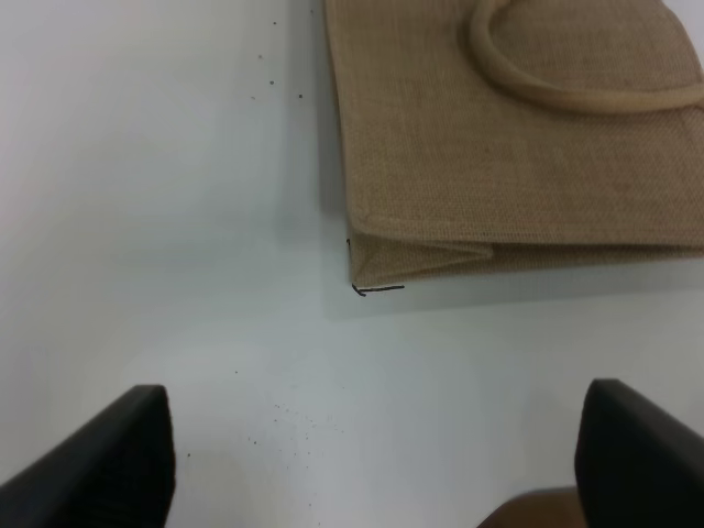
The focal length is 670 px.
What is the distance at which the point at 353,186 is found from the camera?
14.31 inches

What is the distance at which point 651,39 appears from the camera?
467mm

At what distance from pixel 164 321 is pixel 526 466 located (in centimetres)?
20.6

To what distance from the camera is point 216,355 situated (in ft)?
1.19

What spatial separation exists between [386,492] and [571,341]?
134mm

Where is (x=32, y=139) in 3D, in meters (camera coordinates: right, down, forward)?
(-0.204, -0.077, 0.433)

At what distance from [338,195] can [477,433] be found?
0.17 metres

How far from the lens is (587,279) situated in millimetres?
397

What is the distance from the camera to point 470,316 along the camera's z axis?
381 mm

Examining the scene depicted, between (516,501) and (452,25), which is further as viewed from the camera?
(452,25)

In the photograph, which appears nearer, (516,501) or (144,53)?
(516,501)

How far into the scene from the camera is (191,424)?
342 millimetres

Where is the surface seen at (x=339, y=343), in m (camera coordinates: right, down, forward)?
(-0.006, 0.046, 0.369)

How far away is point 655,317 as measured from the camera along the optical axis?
387mm

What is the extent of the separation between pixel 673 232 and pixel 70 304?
338 mm

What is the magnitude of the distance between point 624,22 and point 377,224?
10.41 inches

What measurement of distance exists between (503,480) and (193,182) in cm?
25.1

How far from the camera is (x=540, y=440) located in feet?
1.14

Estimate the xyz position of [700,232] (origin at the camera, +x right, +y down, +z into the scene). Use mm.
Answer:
(197, -15, 381)

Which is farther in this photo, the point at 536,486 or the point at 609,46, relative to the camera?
the point at 609,46

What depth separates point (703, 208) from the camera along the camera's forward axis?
392mm
